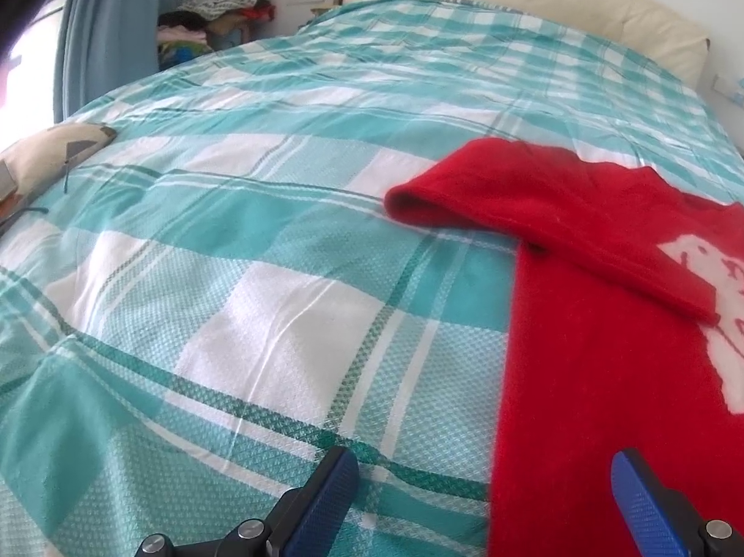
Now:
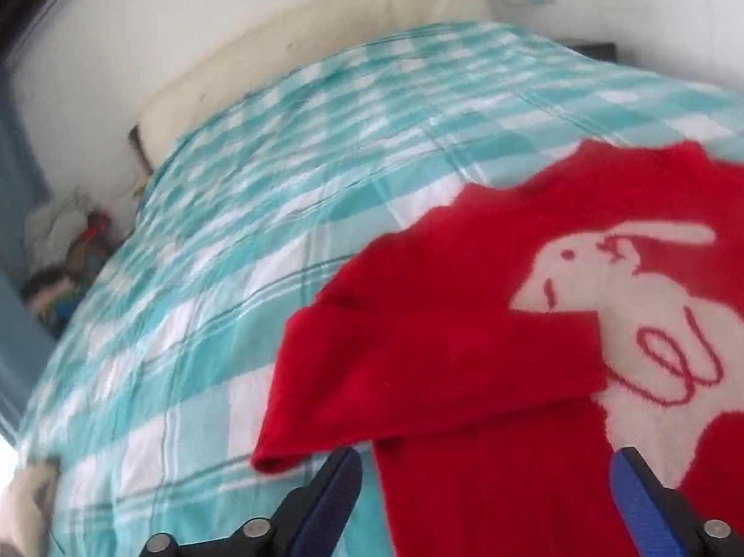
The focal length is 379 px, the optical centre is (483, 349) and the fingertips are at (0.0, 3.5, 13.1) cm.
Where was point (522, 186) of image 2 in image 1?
[685, 194]
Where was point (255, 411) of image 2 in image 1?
[395, 178]
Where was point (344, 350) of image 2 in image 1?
[525, 182]
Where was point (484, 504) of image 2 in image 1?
[609, 329]
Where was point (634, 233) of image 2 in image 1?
out of view
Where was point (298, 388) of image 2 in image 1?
[473, 174]
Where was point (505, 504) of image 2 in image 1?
[626, 340]
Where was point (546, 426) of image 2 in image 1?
[668, 318]
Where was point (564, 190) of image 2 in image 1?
[713, 216]
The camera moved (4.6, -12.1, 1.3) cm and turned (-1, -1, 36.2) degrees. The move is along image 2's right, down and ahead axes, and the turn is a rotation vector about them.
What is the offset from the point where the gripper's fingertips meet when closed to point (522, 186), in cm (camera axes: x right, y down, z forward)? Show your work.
In image 1: (685, 194)
Lens distortion: too large to triangulate
Estimated depth ≈ 31.6 cm
Right of the camera ≈ 3.5 cm
Down from the camera ≈ -14.6 cm
Offset = (right, down, depth) - fingertips = (3.5, -14.6, 31.6) - (0.0, 3.5, 13.1) = (3.5, -18.1, 18.5) cm
Between the fingers? no
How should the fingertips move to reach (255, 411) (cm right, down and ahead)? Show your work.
In image 1: (395, 178)
Lens distortion: too large to triangulate
Estimated depth ≈ 24.8 cm
Right of the camera ≈ -17.3 cm
Down from the camera ≈ 4.7 cm
Offset = (right, down, depth) - fingertips = (-17.3, 4.7, 24.8) - (0.0, 3.5, 13.1) = (-17.3, 1.2, 11.7) cm
Between the fingers? no
